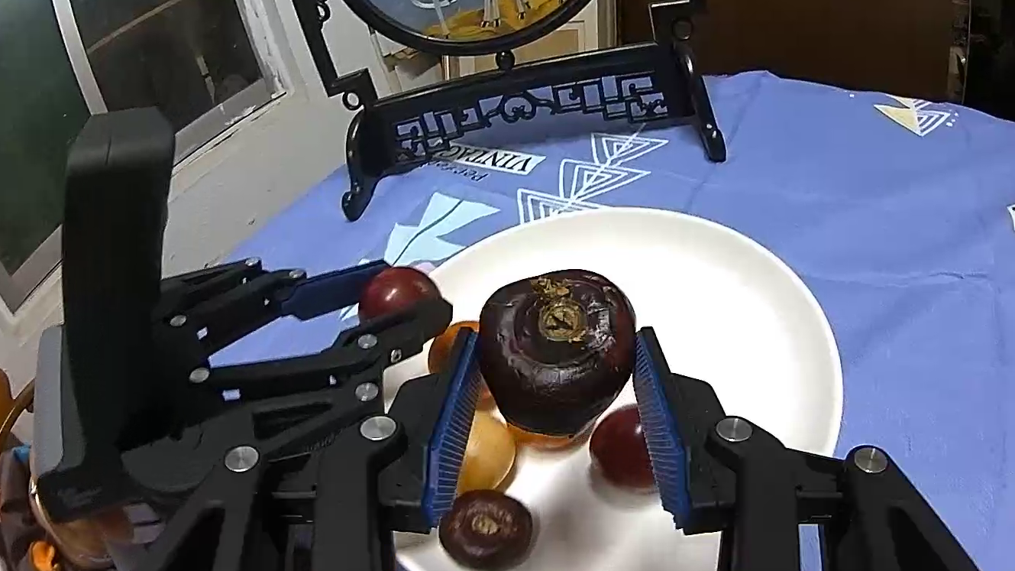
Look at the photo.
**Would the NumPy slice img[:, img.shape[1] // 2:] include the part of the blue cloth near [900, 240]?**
yes

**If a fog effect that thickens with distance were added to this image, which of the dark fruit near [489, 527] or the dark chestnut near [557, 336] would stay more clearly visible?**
the dark chestnut

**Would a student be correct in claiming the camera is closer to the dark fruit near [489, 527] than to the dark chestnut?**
no

